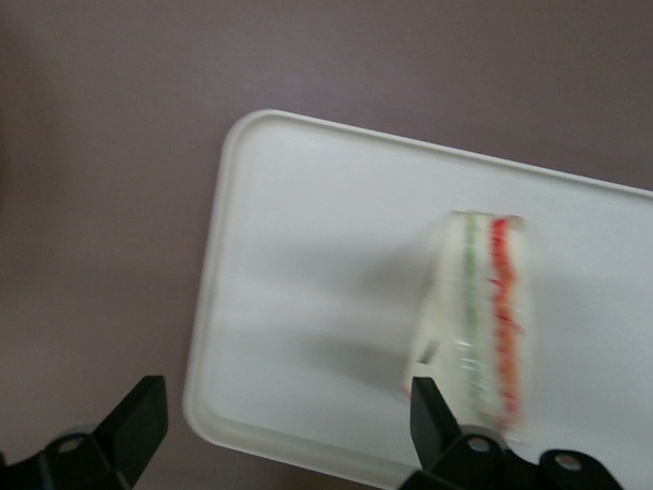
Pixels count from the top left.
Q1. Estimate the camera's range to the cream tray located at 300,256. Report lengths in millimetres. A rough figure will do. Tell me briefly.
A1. Maybe 311 millimeters.

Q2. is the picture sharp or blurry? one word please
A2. blurry

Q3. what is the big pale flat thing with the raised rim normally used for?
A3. it's a tray, used for holding or carrying things like food.

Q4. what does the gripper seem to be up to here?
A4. picking up or placing a packaged item

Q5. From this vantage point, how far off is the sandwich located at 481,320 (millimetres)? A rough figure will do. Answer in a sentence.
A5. I'd estimate 304 millimeters.

